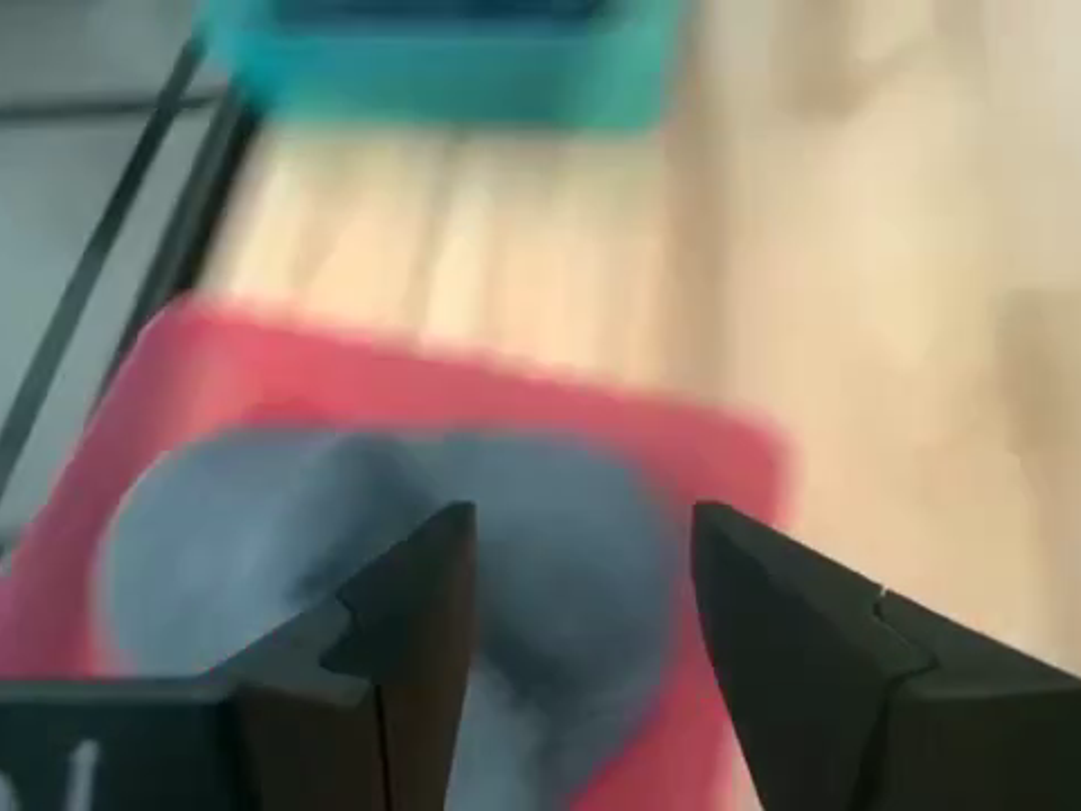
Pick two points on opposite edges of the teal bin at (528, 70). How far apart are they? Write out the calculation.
True span: about 24.5 cm
Edge pixels: (226, 65), (672, 65)
Span in pixels = 672 - 226 = 446 px
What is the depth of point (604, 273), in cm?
34.6
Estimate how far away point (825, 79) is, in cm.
37.1
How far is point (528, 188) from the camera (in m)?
0.378
